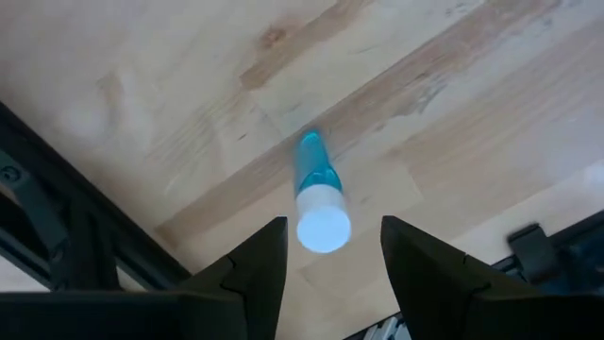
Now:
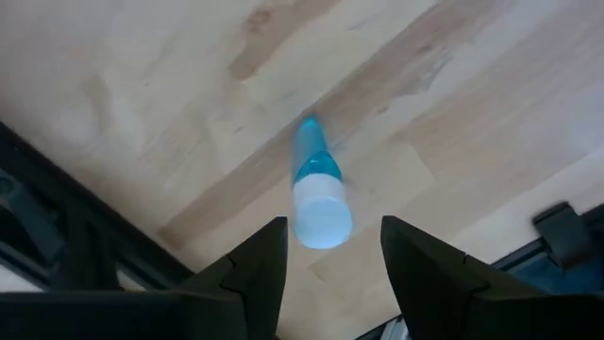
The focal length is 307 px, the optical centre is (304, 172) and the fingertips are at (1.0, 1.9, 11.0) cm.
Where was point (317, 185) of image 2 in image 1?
[319, 195]
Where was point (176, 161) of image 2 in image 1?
[181, 160]
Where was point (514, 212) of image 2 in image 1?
[491, 230]
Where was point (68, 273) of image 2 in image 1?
[69, 267]
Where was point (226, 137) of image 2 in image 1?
[230, 142]
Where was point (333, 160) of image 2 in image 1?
[335, 172]
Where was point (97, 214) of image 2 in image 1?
[99, 208]
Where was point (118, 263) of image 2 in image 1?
[118, 260]
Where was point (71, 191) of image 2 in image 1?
[75, 183]
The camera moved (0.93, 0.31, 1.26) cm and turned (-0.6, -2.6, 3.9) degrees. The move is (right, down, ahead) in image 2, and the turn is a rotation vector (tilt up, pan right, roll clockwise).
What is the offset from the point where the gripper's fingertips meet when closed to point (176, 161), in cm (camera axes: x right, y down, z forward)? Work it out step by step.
In image 1: (181, 160)
Lens distortion: small, but there's too little parallax to triangulate reliably
Depth by eye ~ 20.5 cm
Right of the camera = (x - centre x) * depth / focal length = (176 - 304) * 20.5 / 307 = -8.5 cm
Down from the camera = (y - centre y) * depth / focal length = (161 - 172) * 20.5 / 307 = -0.7 cm
Offset = (right, down, depth) - fingertips = (-8.5, -0.7, 20.5) - (1.0, 1.9, 11.0) = (-9.5, -2.6, 9.5) cm
Between the fingers? no
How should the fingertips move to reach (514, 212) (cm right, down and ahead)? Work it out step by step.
In image 1: (491, 230)
Lens distortion: small
Without the rotation = (491, 230) rotated by (0.6, 2.6, -3.9) degrees = (514, 215)
Disparity in y = 215 - 212 = 3 px, too small to triangulate
Depth by eye ~ 22.4 cm
Right of the camera ~ 15.6 cm
Down from the camera ~ 3.0 cm
Offset = (right, down, depth) - fingertips = (15.6, 3.0, 22.4) - (1.0, 1.9, 11.0) = (14.6, 1.1, 11.4) cm
Between the fingers? no
